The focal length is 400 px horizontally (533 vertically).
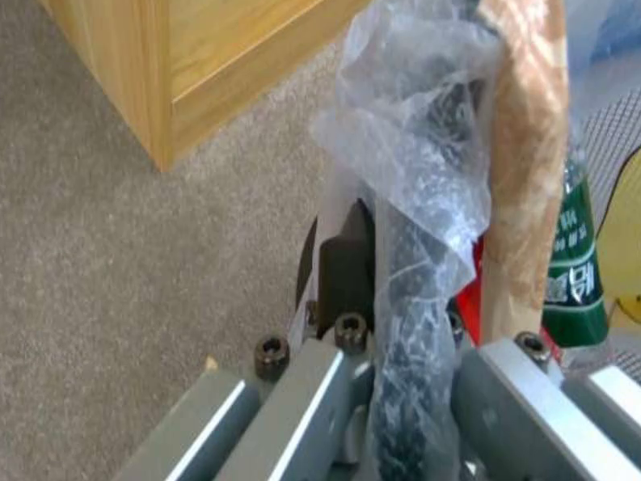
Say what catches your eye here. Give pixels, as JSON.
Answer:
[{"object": "green bottle", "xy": [576, 263]}]

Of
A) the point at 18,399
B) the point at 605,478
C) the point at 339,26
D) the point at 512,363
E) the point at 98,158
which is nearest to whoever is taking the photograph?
the point at 605,478

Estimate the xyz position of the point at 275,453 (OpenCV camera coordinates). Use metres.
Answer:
(-0.008, 0.028, 0.070)

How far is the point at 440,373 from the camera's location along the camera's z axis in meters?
0.096

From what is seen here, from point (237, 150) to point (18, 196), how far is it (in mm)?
240

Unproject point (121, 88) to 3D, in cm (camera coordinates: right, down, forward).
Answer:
(-22.4, -12.9, 44.7)

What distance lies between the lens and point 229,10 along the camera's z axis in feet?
1.562

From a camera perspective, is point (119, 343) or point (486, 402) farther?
point (119, 343)

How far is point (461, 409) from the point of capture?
0.314 feet

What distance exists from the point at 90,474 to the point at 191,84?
301 mm

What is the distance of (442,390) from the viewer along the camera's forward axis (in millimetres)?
95

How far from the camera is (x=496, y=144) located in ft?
0.330

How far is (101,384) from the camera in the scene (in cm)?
38.9

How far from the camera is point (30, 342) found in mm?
383

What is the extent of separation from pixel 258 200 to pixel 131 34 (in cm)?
20.1

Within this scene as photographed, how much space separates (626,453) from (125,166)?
0.503 metres

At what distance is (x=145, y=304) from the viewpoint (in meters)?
0.427

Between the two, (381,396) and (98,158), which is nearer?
(381,396)
